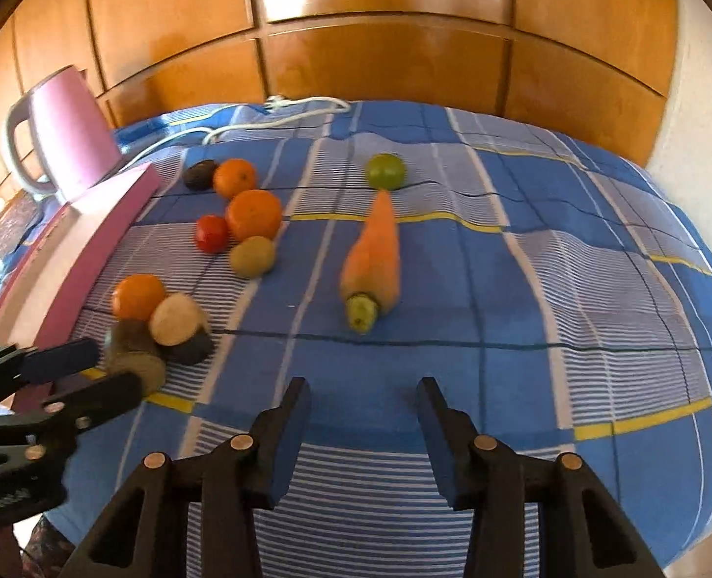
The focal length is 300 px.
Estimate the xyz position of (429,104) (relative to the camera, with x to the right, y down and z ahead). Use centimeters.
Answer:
(11.8, -30.5, 41.8)

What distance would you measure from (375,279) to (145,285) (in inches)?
5.40

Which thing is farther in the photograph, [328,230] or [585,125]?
[585,125]

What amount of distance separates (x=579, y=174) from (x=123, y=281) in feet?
1.483

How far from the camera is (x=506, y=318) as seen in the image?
0.144m

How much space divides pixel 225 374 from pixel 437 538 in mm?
123

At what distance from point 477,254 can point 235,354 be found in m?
0.159

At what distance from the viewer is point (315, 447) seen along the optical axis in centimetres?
11.2

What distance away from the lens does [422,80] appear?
0.389 meters

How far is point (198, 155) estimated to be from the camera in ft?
0.985

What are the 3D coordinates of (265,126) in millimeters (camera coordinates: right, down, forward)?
(-103, -186, 298)

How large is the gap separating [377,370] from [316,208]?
145 millimetres

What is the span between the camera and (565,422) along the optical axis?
0.104 meters

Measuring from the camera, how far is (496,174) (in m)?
0.262

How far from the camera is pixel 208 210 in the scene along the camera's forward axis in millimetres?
245

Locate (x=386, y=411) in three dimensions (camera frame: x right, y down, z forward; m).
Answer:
(0.013, 0.052, 0.121)

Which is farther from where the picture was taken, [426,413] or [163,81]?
[163,81]

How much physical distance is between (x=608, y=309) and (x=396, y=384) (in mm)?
154

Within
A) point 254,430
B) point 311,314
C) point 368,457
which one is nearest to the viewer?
point 254,430

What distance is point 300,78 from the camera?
40.3 cm

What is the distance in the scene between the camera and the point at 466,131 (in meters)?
0.336

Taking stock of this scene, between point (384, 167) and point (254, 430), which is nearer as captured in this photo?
point (254, 430)

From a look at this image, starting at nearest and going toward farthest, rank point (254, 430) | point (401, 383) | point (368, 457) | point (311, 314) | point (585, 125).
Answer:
1. point (254, 430)
2. point (368, 457)
3. point (401, 383)
4. point (311, 314)
5. point (585, 125)
